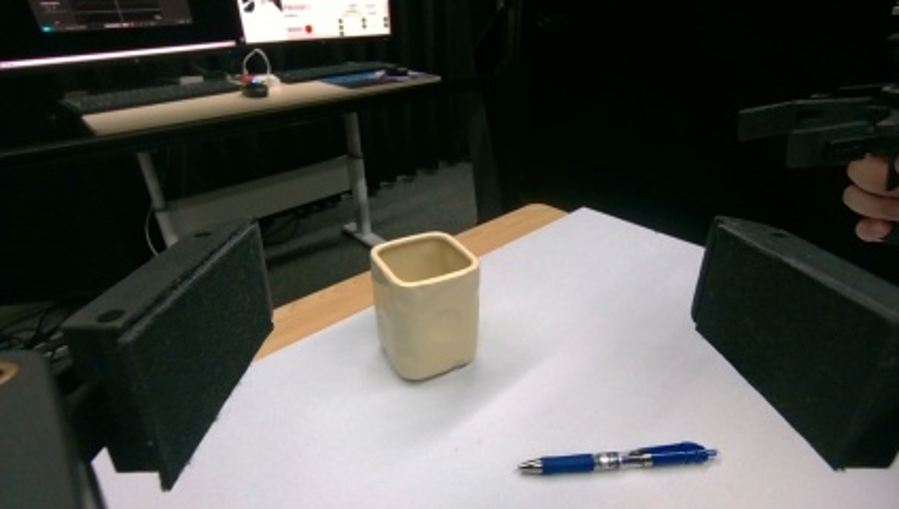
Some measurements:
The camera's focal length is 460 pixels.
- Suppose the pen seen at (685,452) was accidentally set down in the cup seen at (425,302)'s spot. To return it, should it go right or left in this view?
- Right
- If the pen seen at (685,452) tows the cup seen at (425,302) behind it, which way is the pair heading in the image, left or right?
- Right
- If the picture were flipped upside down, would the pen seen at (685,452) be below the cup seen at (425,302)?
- No
